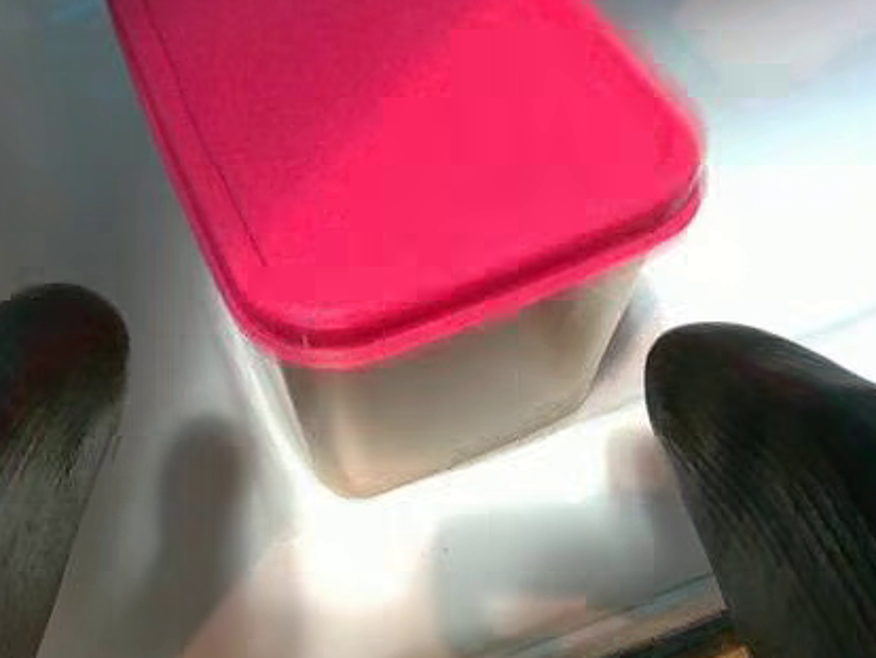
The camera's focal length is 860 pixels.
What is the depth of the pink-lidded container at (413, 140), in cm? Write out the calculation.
Actual size ≈ 5.5 cm
Endpoints: (198, 232), (627, 51)
Apparent size = √((627 − 198)² + (232 − 51)²) = 466 px
Distance from the camera = focal length × actual size / apparent size = 860 × 5.5 / 466 = 10.2 cm
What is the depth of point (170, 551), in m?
0.136
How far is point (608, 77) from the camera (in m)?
0.100
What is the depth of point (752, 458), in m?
0.079
